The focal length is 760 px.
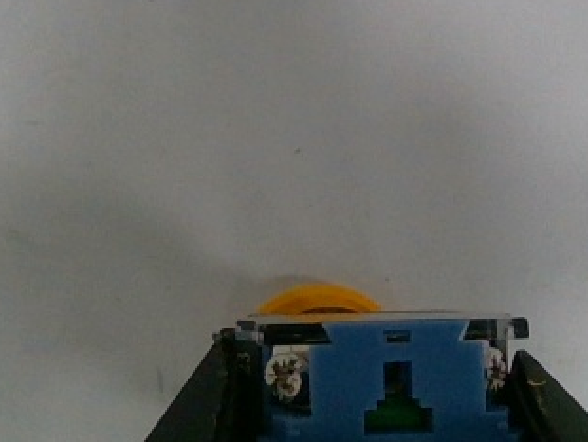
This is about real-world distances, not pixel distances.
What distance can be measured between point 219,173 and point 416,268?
0.157 ft

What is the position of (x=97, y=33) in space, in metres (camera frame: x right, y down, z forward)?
(-0.044, -0.042, 0.168)

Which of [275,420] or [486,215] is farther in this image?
[486,215]

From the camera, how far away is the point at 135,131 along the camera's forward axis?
0.166 metres

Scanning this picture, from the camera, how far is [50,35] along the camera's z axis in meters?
0.167

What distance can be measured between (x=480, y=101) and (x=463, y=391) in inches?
3.93

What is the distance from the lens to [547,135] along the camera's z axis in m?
0.173

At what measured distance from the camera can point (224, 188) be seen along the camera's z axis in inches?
6.53

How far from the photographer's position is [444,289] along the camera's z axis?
167 mm

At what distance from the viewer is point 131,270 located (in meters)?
0.162

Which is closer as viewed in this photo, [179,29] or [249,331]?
[249,331]

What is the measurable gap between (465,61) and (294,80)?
0.040m

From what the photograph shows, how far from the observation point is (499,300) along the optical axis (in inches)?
6.58

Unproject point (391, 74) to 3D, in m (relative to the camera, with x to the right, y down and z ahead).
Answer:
(0.022, -0.033, 0.172)

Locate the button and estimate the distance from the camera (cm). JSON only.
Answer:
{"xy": [399, 418], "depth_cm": 8.8}

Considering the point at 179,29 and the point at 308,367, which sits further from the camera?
the point at 179,29

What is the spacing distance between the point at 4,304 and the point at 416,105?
100mm

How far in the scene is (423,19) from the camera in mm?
174
